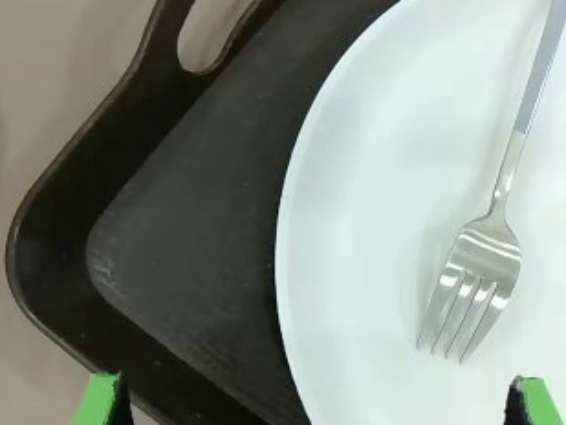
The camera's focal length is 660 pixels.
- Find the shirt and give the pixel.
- I can't spot any shirt.
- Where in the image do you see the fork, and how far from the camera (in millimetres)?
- <510, 171>, 246 mm
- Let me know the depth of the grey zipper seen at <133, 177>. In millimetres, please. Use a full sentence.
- I don't see a grey zipper.
